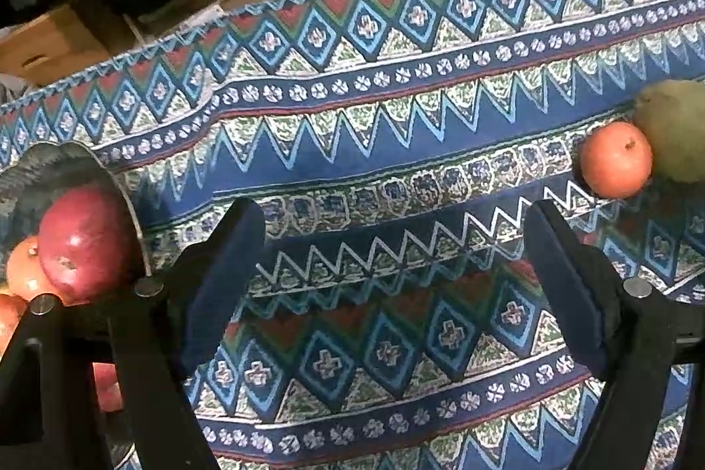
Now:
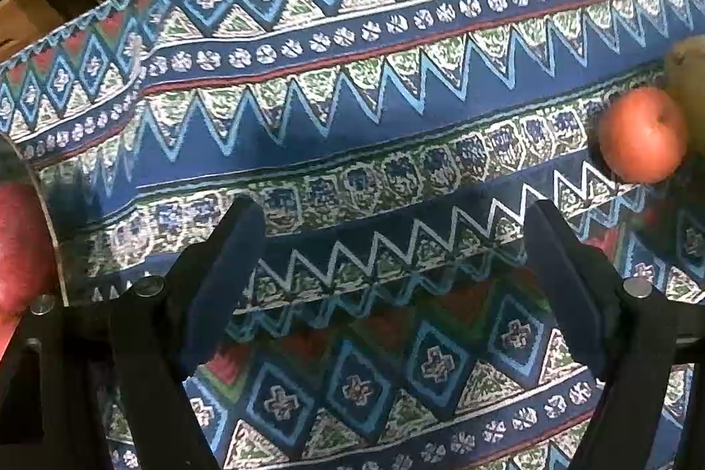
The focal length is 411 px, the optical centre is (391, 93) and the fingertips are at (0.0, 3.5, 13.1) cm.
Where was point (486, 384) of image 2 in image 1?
[489, 352]
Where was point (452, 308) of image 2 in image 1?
[463, 290]
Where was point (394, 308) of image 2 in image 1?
[419, 289]
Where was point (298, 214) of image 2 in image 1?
[346, 215]
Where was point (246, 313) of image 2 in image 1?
[302, 291]
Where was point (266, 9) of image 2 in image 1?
[317, 53]
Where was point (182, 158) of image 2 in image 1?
[253, 170]
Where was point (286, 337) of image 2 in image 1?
[334, 310]
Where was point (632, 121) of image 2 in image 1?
[608, 149]
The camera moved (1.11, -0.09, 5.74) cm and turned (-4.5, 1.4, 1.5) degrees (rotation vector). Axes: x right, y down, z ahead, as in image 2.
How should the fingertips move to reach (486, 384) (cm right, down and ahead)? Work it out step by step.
Same point in image 1: (489, 352)
Lens distortion: too large to triangulate
Depth ≈ 14.0 cm
Right of the camera ≈ 4.0 cm
Down from the camera ≈ 12.4 cm
Offset = (right, down, depth) - fingertips = (4.0, 12.4, 14.0) - (0.0, 3.5, 13.1) = (4.0, 8.9, 0.9) cm
Between the fingers? no
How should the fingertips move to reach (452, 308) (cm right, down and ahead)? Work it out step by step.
Same point in image 1: (463, 290)
Lens distortion: noticeable, but triangulation still works here
Corrected for the turn = (463, 290) rotated by (4.5, -1.4, -1.5) degrees = (455, 249)
Parallax in y = 249 - 308 = -59 px
Pixels from centre = 249 - 93 = 156 px
Depth = (focal length * move down - pixels from centre * move ahead) / parallax = (411 * (-0.09) - 156 * 5.74) / (-59) = (-36.99 - 895.44) / (-59) = -932.43 / (-59) = 15.8 cm
Right of the camera ≈ 2.6 cm
Down from the camera ≈ 9.2 cm
Offset = (right, down, depth) - fingertips = (2.6, 9.2, 15.8) - (0.0, 3.5, 13.1) = (2.6, 5.7, 2.7) cm
Between the fingers? no
